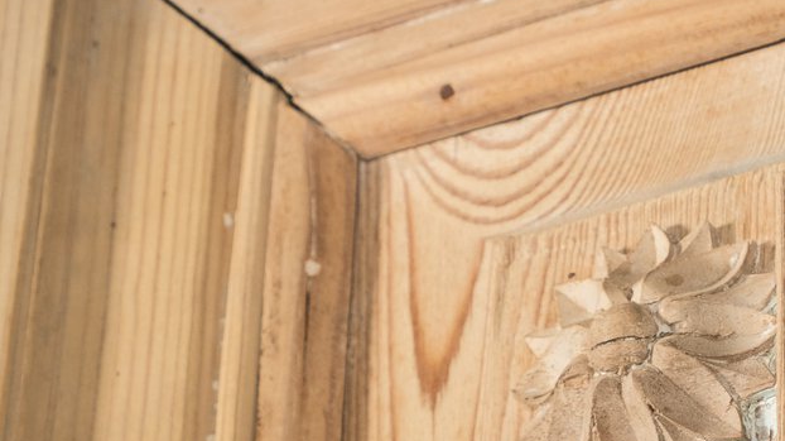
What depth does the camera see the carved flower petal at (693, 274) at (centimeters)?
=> Close to 49.5 cm.
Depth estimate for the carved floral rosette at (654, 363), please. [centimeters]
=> The carved floral rosette at (654, 363) sits about 48.8 cm away.
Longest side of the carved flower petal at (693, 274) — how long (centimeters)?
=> I'd guess 2.4 cm.
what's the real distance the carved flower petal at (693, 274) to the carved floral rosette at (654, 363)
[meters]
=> Roughly 0.020 m.
